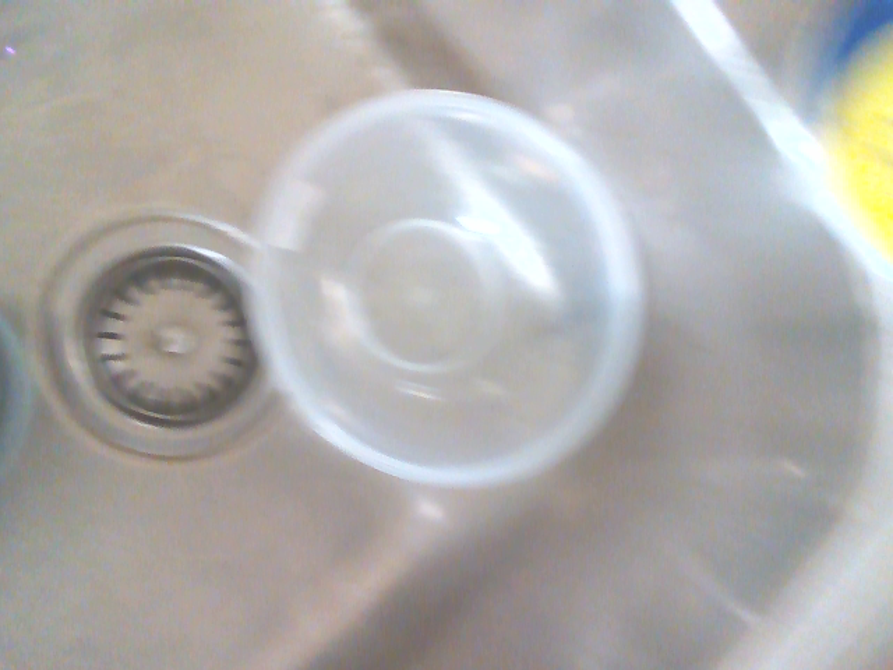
A grasp on the round drain at (169, 345) requires a jaw opening of about 0.075m.
Seen from the camera, the round drain at (169, 345) lies at a depth of 0.421m.
